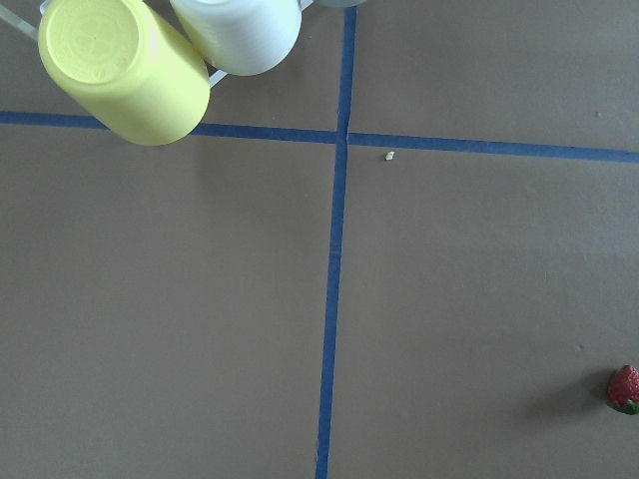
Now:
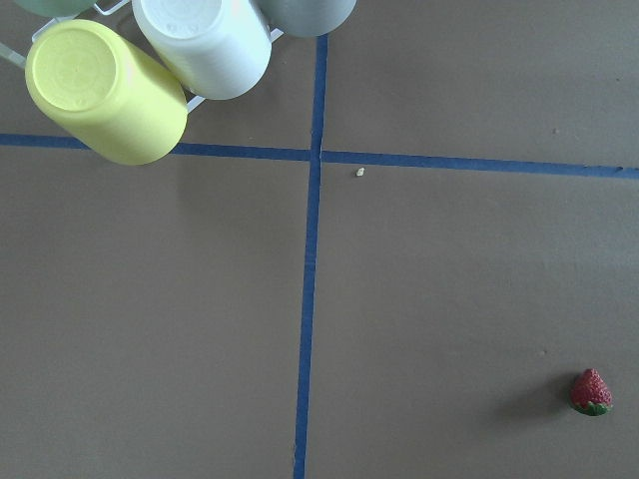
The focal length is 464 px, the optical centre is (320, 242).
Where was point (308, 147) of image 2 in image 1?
[334, 128]
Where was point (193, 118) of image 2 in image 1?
[214, 95]
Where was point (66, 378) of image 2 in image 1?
[78, 370]
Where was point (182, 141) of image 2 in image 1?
[203, 120]
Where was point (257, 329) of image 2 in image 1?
[278, 321]
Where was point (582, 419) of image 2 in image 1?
[618, 418]
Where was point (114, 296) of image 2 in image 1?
[128, 285]
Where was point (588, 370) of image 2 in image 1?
[626, 367]
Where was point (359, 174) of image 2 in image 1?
[389, 158]
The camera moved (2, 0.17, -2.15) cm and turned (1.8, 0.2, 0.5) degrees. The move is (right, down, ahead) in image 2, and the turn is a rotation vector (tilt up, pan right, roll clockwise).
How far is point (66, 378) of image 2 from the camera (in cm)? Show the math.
Same point in image 1: (78, 370)
Lens distortion: small
Without the rotation = (78, 370) rotated by (-1.8, -0.2, -0.5) degrees = (75, 388)
Parallax in y = 388 - 378 = 10 px
Pixels from centre = 388 - 242 = 146 px
Depth = (focal length · move down - pixels from centre · move ahead) / parallax = (464 · 0.17 - 146 · (-2.15)) / 10 = (78.88 - (-313.9)) / 10 = 392.78 / 10 = 39.3 cm
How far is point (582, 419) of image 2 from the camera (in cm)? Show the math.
Same point in image 1: (618, 418)
Lens distortion: small
Without the rotation = (618, 418) rotated by (-1.8, -0.2, -0.5) degrees = (621, 432)
Parallax in x = 621 - 582 = 39 px
Pixels from centre = 621 - 320 = 301 px
Depth = (focal length · move right - pixels from centre · move ahead) / parallax = (464 · 2 - 301 · (-2.15)) / 39 = (928 - (-647.15)) / 39 = 1575.15 / 39 = 40.4 cm
